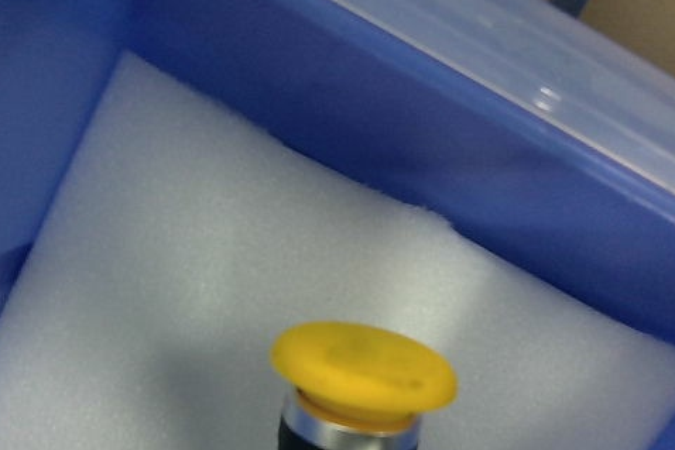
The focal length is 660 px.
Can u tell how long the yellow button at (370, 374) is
I make the yellow button at (370, 374) about 4.0 centimeters.
